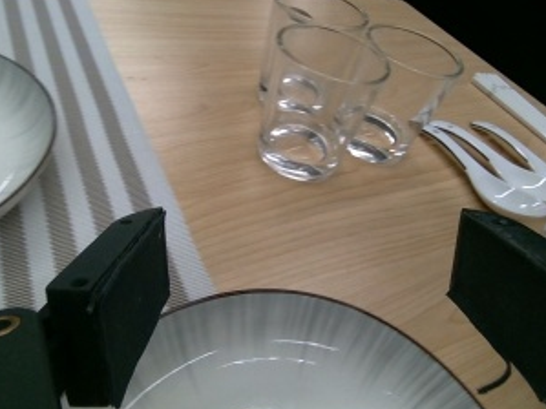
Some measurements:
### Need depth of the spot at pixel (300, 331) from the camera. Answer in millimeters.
175

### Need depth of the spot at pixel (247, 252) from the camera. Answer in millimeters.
233

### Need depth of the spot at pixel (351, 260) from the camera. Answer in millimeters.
247

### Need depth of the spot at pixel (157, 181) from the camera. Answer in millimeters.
254

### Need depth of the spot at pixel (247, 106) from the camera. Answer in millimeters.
334

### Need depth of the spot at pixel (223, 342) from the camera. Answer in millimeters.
166

